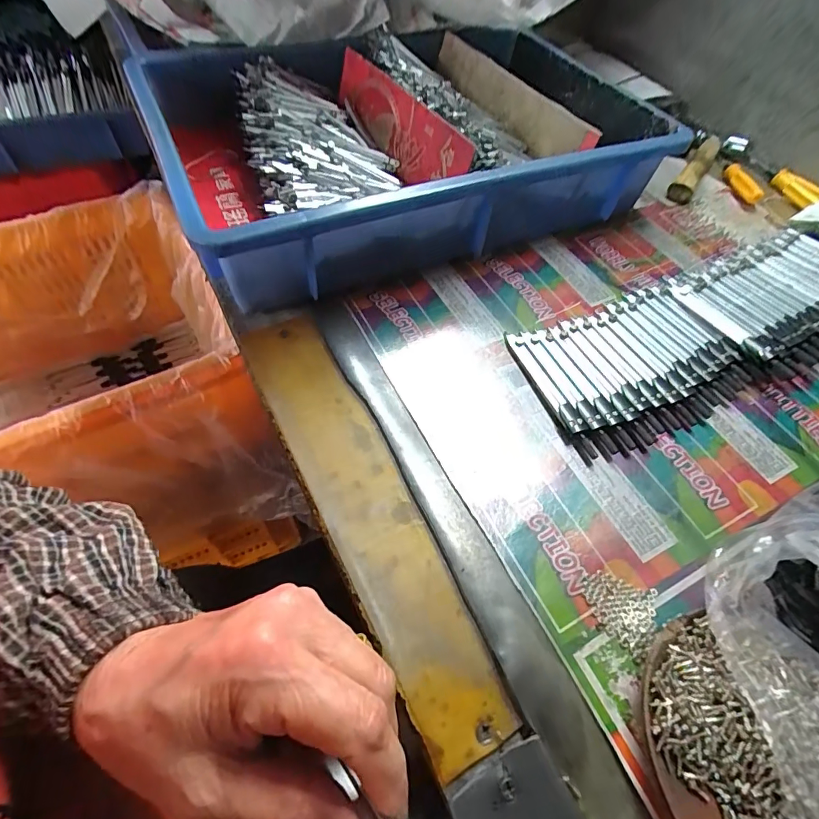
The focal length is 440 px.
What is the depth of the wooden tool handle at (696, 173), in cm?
49.7
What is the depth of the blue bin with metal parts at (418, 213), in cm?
43.7
